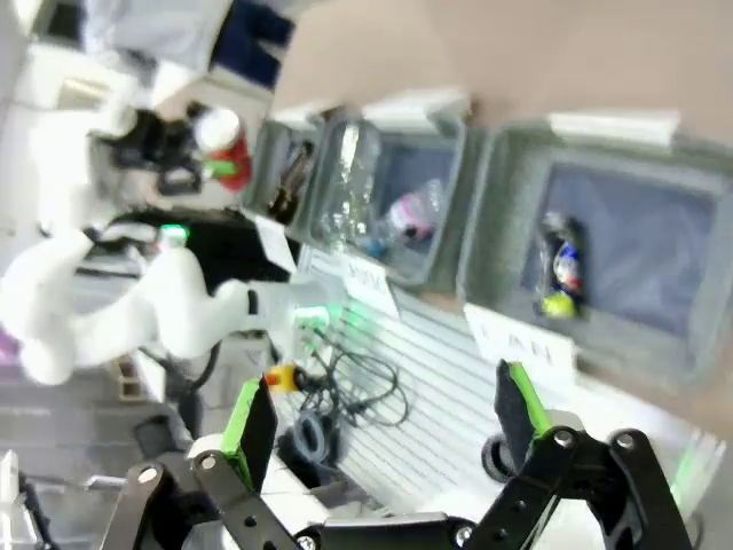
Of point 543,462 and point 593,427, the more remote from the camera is point 593,427.
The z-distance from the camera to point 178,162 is 48.8 cm.
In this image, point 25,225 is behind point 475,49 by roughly 344.8 cm.
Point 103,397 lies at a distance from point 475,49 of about 465.8 cm.
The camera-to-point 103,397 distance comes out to 375.2 cm.
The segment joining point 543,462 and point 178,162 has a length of 53.1 cm.
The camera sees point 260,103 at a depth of 275.6 cm.
